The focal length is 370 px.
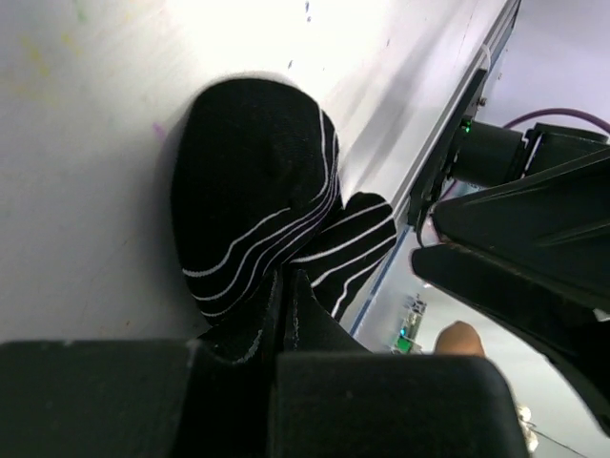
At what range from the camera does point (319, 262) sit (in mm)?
141

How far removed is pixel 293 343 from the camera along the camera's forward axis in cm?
7.7

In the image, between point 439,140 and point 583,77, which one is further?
point 583,77

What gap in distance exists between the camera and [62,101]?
6.1 centimetres

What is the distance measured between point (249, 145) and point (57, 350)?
0.242 feet

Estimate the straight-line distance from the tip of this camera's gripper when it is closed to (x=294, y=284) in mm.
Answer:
30

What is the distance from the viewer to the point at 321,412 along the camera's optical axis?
30mm

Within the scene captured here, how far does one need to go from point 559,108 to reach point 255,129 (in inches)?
26.52

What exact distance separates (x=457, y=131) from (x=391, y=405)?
1.253ft

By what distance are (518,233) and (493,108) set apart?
0.624m

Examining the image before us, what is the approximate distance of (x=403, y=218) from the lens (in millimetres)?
346

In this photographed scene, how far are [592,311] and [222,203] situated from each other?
7.08 inches

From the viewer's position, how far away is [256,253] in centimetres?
11.4

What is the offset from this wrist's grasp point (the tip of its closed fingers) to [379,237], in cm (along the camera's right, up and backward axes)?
(3.7, 1.5, -0.3)

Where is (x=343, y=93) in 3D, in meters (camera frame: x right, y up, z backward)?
(0.016, 0.056, -0.151)

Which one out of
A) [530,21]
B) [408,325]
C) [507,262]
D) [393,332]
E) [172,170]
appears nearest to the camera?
[172,170]

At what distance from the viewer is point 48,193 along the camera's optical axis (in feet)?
0.213

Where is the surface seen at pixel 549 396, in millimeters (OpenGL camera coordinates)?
(566, -380, -849)

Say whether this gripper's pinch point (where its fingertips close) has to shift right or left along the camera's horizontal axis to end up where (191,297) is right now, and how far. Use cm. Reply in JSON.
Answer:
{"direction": "left", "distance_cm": 2.8}

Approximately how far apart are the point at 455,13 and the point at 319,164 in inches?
8.25

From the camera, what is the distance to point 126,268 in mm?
86

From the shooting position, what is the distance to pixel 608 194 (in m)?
0.131

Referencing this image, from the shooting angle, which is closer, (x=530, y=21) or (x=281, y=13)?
(x=281, y=13)

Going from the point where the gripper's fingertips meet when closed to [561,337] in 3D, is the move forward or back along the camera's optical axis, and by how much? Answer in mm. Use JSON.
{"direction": "forward", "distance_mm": 20}

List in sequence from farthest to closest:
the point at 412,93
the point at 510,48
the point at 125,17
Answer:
the point at 510,48 > the point at 412,93 > the point at 125,17

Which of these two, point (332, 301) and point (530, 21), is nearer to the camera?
point (332, 301)

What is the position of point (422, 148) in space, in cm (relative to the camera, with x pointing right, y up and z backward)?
(10.3, 7.1, -32.1)
